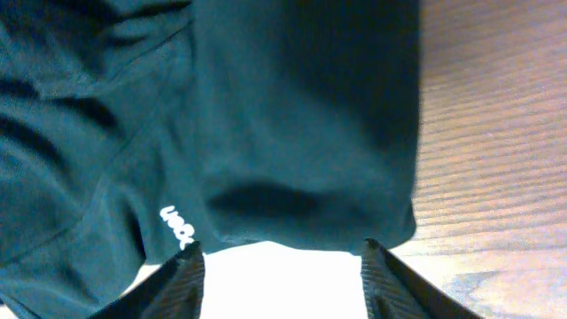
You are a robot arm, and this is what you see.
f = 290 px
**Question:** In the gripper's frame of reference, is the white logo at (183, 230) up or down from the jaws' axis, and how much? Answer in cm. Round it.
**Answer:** 5 centimetres down

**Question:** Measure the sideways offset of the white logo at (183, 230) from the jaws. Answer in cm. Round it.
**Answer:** 6 centimetres left

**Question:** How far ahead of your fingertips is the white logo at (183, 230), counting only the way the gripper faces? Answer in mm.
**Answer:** 76 millimetres

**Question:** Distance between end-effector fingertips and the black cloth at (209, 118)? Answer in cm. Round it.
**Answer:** 9 centimetres

